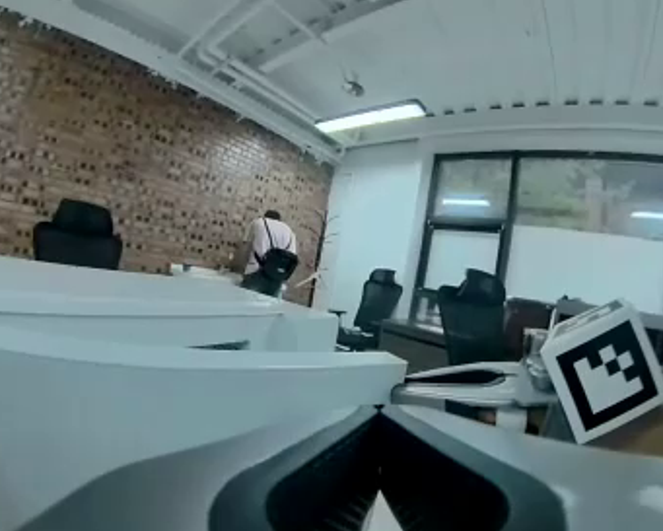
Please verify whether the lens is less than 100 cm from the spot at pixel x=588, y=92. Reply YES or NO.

NO

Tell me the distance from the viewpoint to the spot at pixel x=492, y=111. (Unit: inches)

That's 98.1 in.

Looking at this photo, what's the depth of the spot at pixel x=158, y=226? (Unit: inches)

I'd estimate 100.6 in.

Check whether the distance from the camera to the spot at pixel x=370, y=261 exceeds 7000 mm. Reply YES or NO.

NO

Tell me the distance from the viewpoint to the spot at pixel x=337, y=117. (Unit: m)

Around 2.662 m.

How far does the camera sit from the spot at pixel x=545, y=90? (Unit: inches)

About 76.8 in.

